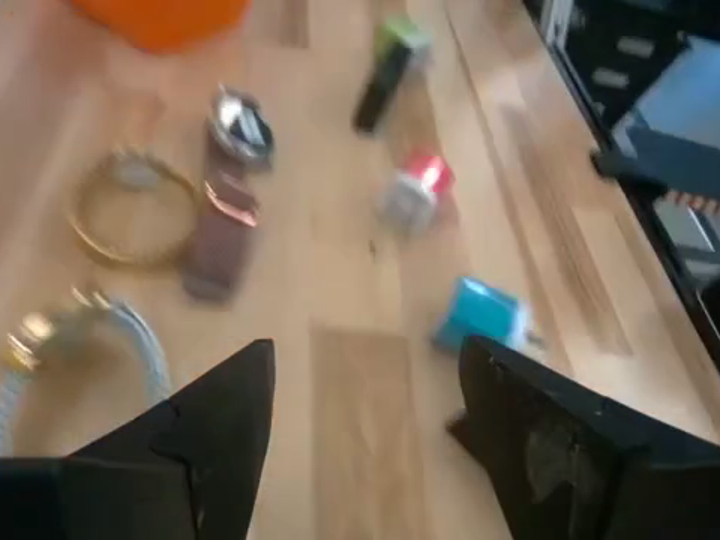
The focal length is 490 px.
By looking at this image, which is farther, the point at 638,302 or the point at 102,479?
the point at 638,302

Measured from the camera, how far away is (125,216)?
0.223 m

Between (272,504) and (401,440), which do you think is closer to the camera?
(272,504)

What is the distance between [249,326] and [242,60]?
202 mm

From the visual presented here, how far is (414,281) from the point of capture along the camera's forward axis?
25.4 centimetres

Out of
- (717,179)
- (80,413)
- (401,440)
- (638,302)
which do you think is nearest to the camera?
(80,413)

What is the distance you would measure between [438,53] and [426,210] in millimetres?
213

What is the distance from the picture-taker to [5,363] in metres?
0.170

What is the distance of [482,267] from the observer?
27.4 cm

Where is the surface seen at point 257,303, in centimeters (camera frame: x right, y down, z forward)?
(-4.7, 1.5, 21.8)

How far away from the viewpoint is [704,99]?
273.7cm

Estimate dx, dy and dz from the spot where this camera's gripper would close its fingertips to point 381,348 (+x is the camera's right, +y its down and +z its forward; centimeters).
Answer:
(0.7, 1.6, 11.4)

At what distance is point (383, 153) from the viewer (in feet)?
1.010

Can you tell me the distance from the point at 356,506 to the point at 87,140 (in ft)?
0.718

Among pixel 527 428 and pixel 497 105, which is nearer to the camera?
pixel 527 428

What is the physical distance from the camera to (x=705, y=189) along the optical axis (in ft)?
7.077

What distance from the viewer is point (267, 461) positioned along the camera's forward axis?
18.0cm

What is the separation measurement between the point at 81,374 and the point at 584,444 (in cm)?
17.6

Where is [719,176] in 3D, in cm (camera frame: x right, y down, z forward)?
(160.4, -42.0, 226.7)

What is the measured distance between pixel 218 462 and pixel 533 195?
30.4 cm

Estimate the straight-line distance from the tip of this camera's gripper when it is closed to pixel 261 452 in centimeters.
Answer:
3.3

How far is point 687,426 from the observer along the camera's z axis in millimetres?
252

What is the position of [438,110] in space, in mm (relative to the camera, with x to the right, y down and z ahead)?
(56, -115, 356)

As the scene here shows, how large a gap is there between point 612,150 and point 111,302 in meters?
0.364

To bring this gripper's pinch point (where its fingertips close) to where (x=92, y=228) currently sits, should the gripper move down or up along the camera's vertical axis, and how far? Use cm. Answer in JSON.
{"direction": "up", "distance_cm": 3.9}

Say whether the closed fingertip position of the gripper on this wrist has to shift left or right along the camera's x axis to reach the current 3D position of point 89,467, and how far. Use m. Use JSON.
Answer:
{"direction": "left", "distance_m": 0.024}

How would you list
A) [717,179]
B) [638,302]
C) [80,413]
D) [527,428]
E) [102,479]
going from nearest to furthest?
[102,479] → [527,428] → [80,413] → [638,302] → [717,179]
